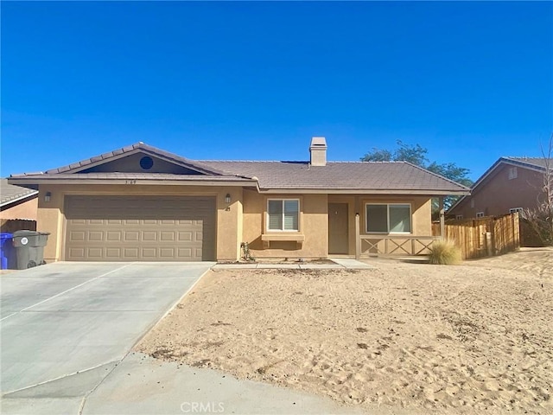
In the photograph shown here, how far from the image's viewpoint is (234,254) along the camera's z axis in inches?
492

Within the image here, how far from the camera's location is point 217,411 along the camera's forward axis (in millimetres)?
3273

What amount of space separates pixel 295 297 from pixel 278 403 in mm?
4020

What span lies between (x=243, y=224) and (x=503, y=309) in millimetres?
9682

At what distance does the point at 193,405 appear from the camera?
11.0 feet

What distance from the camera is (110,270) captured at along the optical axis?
10.5 m

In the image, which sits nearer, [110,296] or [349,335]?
[349,335]

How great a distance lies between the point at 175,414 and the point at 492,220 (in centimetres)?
1592

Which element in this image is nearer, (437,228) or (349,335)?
(349,335)

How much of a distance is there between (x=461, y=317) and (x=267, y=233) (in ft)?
29.9

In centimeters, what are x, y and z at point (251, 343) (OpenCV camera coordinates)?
(-34, 181, 484)

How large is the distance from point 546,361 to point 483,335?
3.21 ft

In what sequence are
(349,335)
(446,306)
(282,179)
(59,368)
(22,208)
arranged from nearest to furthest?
1. (59,368)
2. (349,335)
3. (446,306)
4. (282,179)
5. (22,208)

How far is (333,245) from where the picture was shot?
52.7 feet

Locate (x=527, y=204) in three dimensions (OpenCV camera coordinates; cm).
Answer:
(1405, -17, 2041)

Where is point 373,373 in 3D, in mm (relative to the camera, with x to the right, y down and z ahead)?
(1049, 1785, 3934)

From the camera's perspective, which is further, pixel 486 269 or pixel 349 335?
pixel 486 269

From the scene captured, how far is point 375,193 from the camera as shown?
48.2 feet

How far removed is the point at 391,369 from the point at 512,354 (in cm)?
167

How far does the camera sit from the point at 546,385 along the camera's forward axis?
3621mm

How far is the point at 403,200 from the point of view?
15.5m

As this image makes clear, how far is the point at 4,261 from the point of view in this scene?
1079cm

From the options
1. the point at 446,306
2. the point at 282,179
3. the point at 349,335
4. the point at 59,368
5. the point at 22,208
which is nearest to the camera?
the point at 59,368
